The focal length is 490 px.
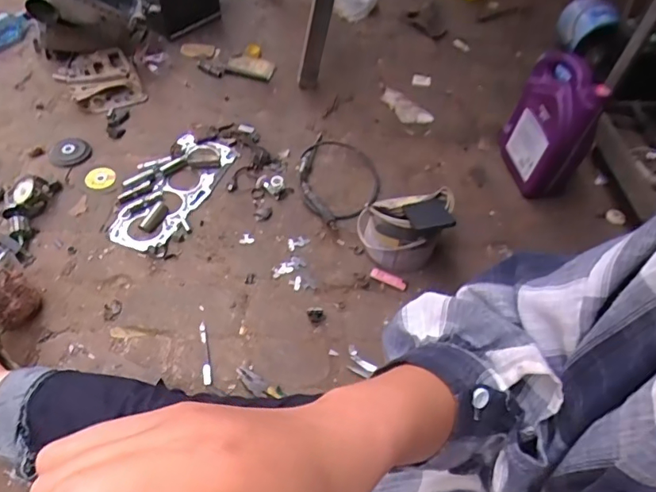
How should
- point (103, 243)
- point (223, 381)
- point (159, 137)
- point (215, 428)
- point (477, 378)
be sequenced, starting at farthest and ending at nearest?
point (159, 137)
point (103, 243)
point (223, 381)
point (477, 378)
point (215, 428)

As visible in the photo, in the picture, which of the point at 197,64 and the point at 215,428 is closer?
the point at 215,428

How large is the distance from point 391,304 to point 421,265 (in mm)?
99

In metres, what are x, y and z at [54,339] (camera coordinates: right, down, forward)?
(-0.475, 0.162, 0.851)

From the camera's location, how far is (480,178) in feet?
3.80

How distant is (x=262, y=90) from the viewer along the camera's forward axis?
113.6 centimetres

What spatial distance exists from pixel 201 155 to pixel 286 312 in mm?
393

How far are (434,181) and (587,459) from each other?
91.5 centimetres

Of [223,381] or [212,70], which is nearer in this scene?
[223,381]

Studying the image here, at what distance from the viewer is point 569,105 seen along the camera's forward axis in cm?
115.4

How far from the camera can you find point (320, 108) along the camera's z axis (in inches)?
43.28

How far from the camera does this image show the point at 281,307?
3.027 ft

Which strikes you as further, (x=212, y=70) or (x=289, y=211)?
(x=212, y=70)

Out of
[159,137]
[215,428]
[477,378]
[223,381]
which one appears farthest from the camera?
[159,137]

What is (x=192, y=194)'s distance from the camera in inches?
39.96

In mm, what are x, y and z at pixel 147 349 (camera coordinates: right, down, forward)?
(-315, 181, 857)

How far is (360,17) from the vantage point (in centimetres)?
108.2

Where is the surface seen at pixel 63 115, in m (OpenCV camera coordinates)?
(-0.588, -0.290, 1.089)

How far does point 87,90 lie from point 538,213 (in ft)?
3.61

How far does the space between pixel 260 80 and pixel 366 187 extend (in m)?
0.37

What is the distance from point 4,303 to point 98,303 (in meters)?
0.14

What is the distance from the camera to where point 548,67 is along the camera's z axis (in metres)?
0.89

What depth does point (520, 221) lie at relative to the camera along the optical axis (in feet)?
3.91
